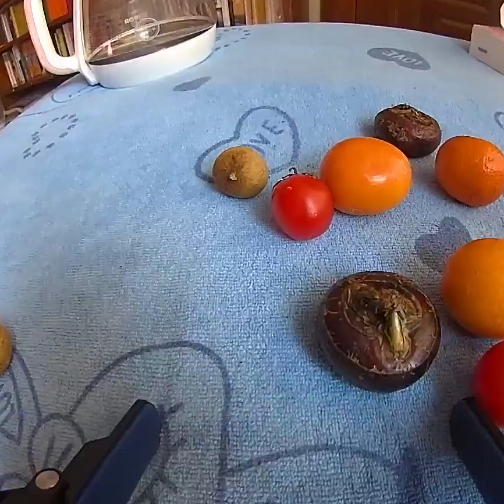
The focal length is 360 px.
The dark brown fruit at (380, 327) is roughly 0.04 m across.
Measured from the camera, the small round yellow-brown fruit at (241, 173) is 0.16 m away.
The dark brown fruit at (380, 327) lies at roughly 0.11 m from the camera.
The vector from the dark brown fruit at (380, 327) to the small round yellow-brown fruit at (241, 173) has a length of 0.10 m.
